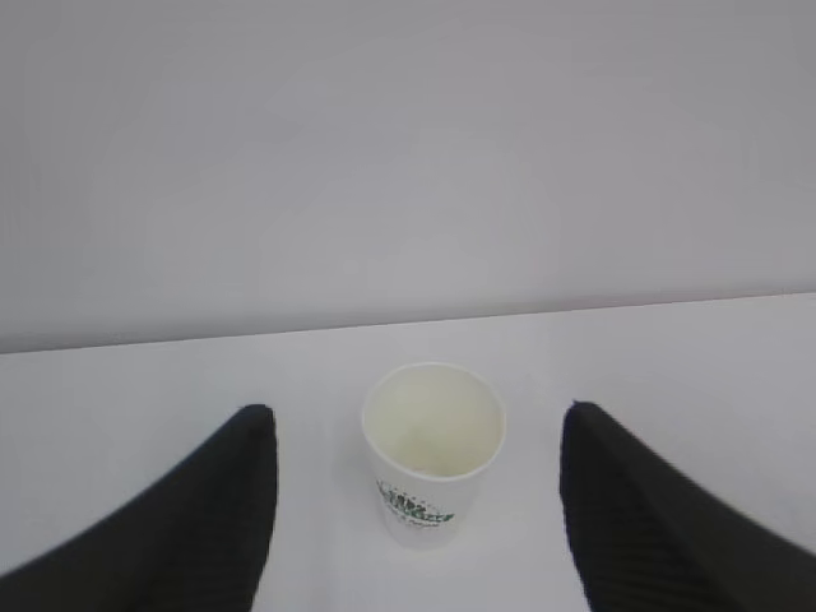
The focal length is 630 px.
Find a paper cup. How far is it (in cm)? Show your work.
Location: (431, 415)
Opposite edges: (420, 364), (458, 525)
Size in pixels = √((458 − 420)² + (525 − 364)²) = 165 px
Real size ≈ 10.9 cm
Depth = focal length × real size ÷ size in pixels = 630 × 10.9 ÷ 165 = 41.6 cm
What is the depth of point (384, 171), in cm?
50.6
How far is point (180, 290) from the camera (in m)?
0.572
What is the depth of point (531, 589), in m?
0.425
